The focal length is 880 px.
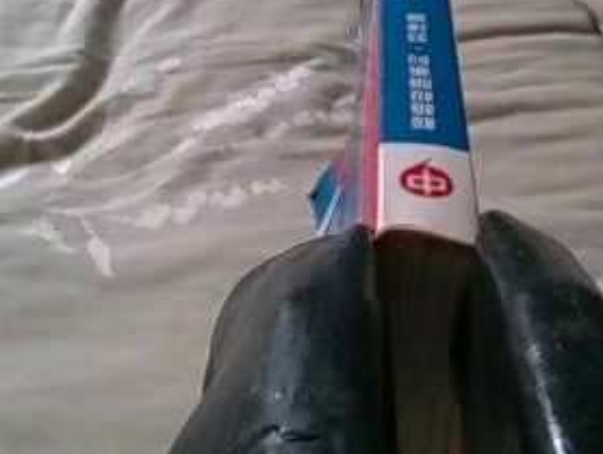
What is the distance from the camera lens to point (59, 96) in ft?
1.488

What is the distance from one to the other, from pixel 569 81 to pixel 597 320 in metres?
0.357

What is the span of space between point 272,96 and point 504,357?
1.222ft

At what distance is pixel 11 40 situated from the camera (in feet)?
1.600

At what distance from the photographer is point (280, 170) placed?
399 millimetres

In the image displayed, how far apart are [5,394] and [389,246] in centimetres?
27.8

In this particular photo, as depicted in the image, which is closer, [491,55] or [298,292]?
[298,292]

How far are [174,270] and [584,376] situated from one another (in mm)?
312

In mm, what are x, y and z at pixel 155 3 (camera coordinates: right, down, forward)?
(-83, -126, 499)

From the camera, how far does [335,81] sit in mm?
435

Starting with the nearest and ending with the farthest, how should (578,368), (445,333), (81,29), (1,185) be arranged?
1. (578,368)
2. (445,333)
3. (1,185)
4. (81,29)

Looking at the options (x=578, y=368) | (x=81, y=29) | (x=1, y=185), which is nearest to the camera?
(x=578, y=368)

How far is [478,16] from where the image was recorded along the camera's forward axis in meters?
0.450

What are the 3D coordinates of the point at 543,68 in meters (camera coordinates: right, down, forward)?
(0.117, -0.077, 0.414)

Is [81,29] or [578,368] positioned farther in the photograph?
[81,29]

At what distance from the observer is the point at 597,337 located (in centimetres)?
6.9

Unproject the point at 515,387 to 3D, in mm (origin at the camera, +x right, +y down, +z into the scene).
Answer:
(17, 13, 67)

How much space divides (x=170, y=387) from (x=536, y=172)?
6.98 inches

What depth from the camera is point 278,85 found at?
44.0cm

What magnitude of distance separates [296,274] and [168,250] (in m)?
0.303

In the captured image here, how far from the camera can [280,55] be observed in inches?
17.93

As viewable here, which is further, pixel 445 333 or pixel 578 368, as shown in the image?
pixel 445 333

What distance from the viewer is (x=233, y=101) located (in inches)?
17.16
